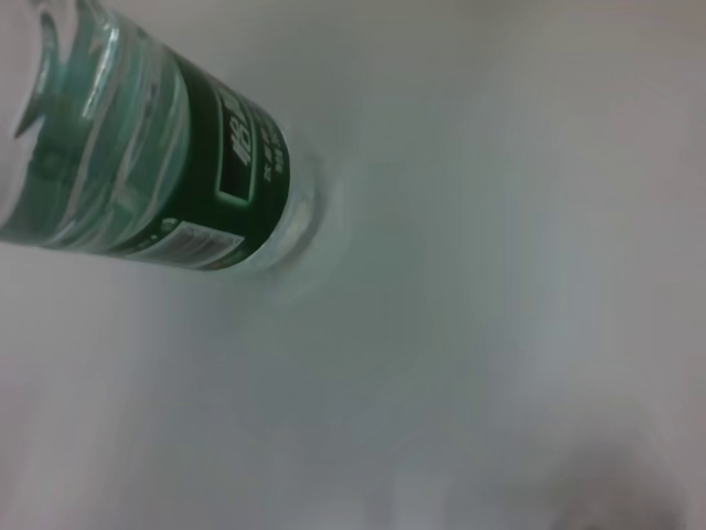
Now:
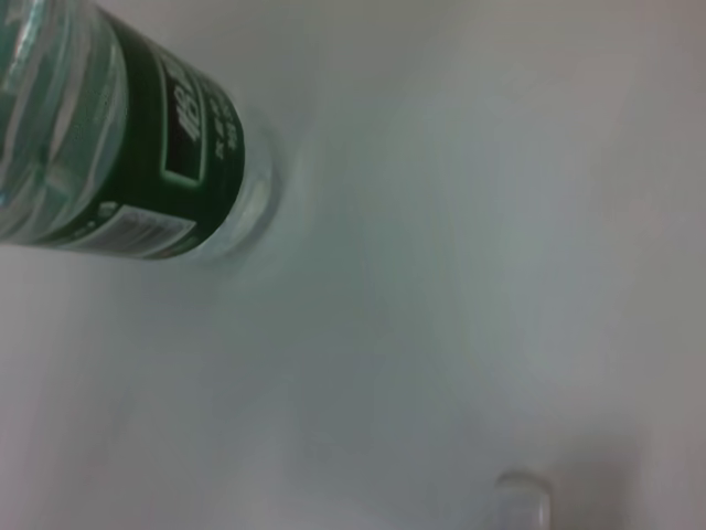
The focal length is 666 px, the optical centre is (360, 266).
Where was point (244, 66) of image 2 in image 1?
[293, 97]
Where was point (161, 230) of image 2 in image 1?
[213, 243]
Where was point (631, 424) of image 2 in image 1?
[644, 440]
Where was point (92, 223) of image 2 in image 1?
[154, 236]
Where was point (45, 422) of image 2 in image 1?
[103, 416]
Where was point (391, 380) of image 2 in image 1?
[418, 389]
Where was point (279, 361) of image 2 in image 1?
[315, 368]
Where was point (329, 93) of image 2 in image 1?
[369, 122]
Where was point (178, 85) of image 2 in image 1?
[233, 116]
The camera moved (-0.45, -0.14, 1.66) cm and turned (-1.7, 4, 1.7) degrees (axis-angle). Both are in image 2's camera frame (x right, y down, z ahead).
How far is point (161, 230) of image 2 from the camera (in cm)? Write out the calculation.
In image 1: (213, 243)
Lens distortion: small
Corrected for the turn = (213, 243) rotated by (1.7, -4, -1.7) degrees = (162, 228)
Parallax in y = 228 - 230 = -2 px, too small to triangulate
Depth by eye ≈ 16.8 cm
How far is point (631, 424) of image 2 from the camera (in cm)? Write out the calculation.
In image 1: (644, 440)
Lens distortion: small
Corrected for the turn = (644, 440) rotated by (1.7, -4, -1.7) degrees = (593, 407)
Parallax in x = 593 - 631 = -38 px
Pixels from centre = 593 - 360 = 233 px
Depth = (focal length * move right - pixels from centre * move ahead) / parallax = (666 * (-0.45) - 233 * 1.66) / (-38) = (-299.7 - 386.78) / (-38) = -686.48 / (-38) = 18.1 cm
